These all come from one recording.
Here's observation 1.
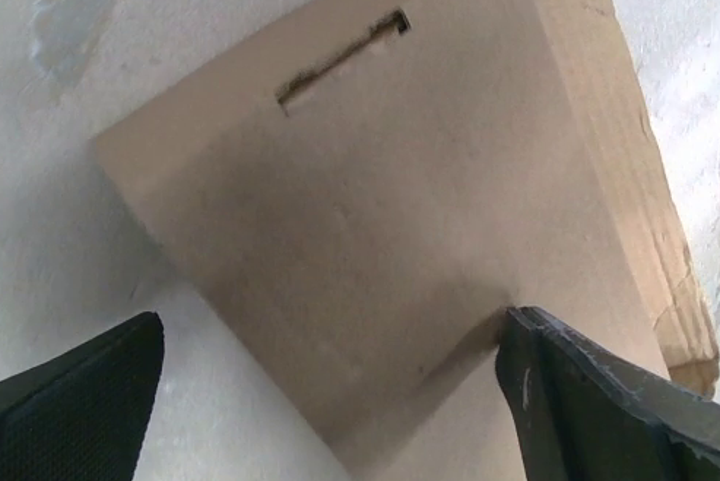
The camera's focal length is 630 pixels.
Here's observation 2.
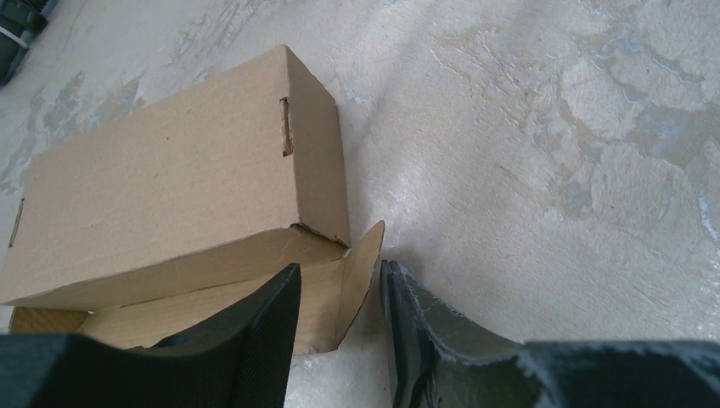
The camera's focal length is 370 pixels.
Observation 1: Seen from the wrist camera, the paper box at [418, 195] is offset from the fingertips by 17 mm right.
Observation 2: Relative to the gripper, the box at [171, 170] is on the left.
